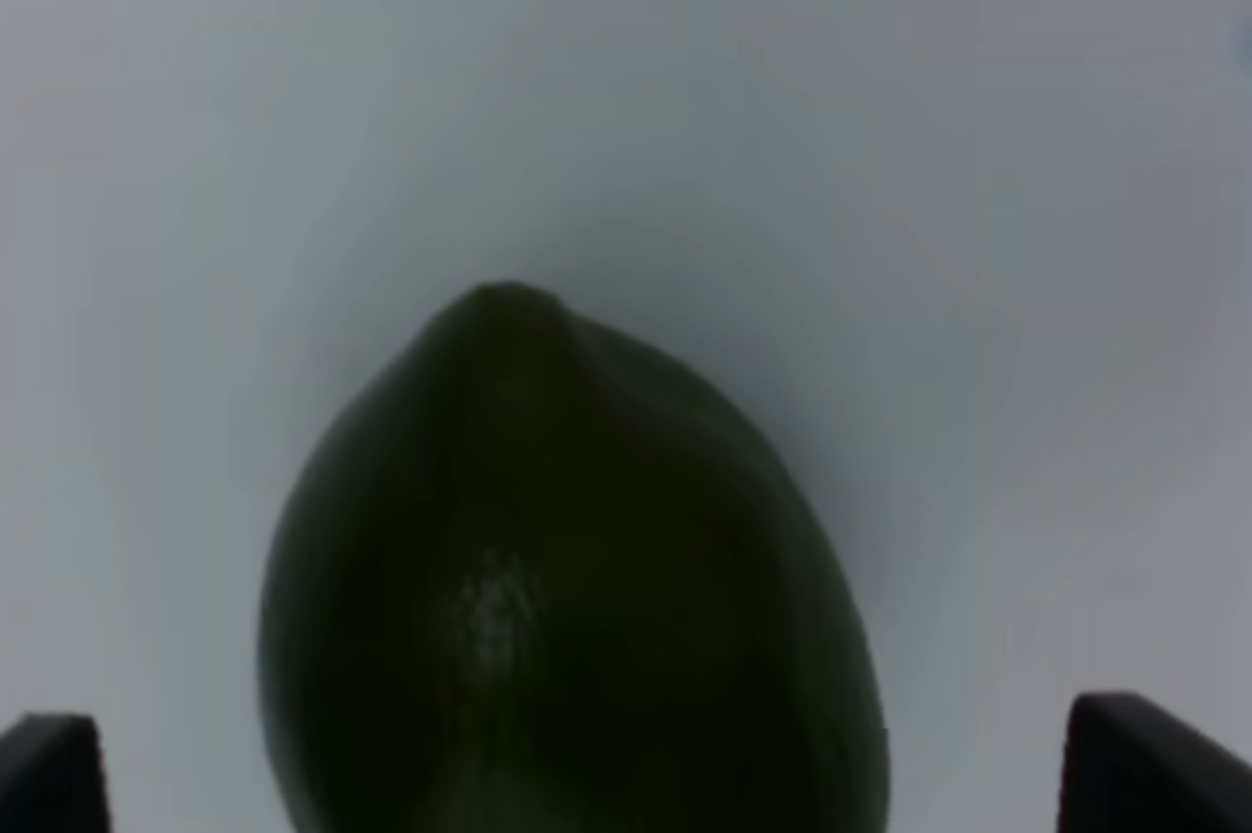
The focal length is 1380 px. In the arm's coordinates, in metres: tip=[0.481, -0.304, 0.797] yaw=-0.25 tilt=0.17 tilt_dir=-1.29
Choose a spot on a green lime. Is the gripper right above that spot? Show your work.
Green lime: pixel (565, 647)
Going straight down, the gripper lands at: (576, 769)
Offset right in the picture ≈ -0.001 m
Offset up in the picture ≈ 0.010 m
Picture right, in the arm's axes = (cos(yaw), sin(yaw)) = (cos(-0.25), sin(-0.25)) = (0.969, -0.247)
Picture up, in the arm's axes = (-sin(yaw), cos(yaw)) = (0.247, 0.969)
Move = offset right · picture right + offset up · picture up = -0.001 · (0.969, -0.247) + 0.010 · (0.247, 0.969) = (0.002, 0.010) m
Target = tip + move = (0.481, -0.304) + (0.002, 0.010) = (0.483, -0.294) m
Distance to move = √(0.002² + 0.010²) = 0.010 m
Lined up (within 0.02 m)? 0.010 < 0.02, so yes
